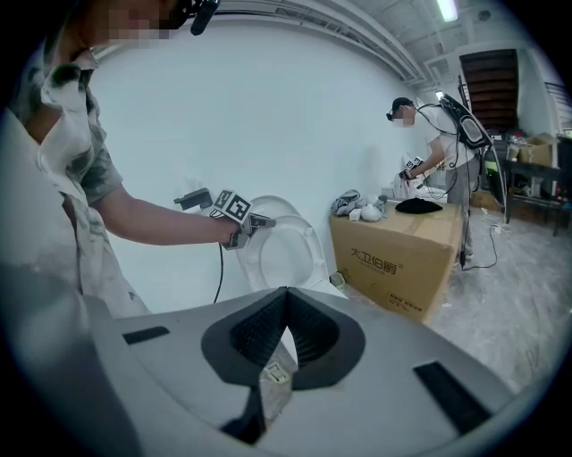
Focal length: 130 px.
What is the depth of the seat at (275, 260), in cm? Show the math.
Real size ≈ 39.4 cm
Opposite edges: (245, 274), (319, 241)
Apparent size = √((319 − 245)² + (274 − 241)²) = 81 px
Distance from the camera = focal length × real size ÷ apparent size = 130 × 39.4 ÷ 81 = 63.2 cm
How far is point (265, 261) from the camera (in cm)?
62.5
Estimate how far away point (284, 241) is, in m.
0.658
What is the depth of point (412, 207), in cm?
74.1
